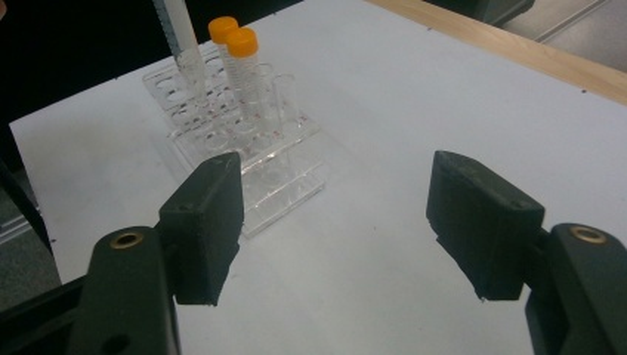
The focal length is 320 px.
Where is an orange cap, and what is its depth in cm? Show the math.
Position in the image: (243, 46)
Opposite edges: (226, 42), (256, 42)
Apparent size = 256 - 226 = 30 px
True size ~ 2.0 cm
Distance = focal length * true size / apparent size = 320 * 2.0 / 30 = 21.3 cm
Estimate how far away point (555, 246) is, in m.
0.065
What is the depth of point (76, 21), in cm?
53.4
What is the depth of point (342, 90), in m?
0.366
